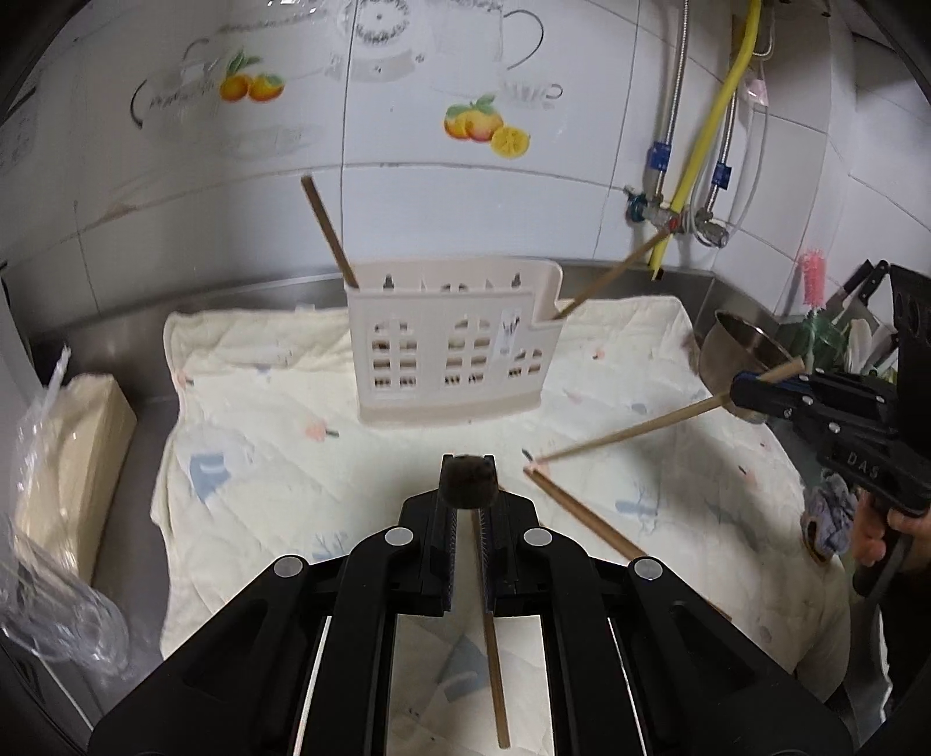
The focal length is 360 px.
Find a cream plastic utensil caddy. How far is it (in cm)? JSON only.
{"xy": [451, 339], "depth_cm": 29.1}
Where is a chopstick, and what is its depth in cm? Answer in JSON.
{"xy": [308, 185], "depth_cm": 17.2}
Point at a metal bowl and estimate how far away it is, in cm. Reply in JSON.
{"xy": [735, 348], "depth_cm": 38.0}
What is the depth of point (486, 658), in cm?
18.4
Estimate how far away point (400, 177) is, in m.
0.32
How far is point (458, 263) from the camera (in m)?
0.32
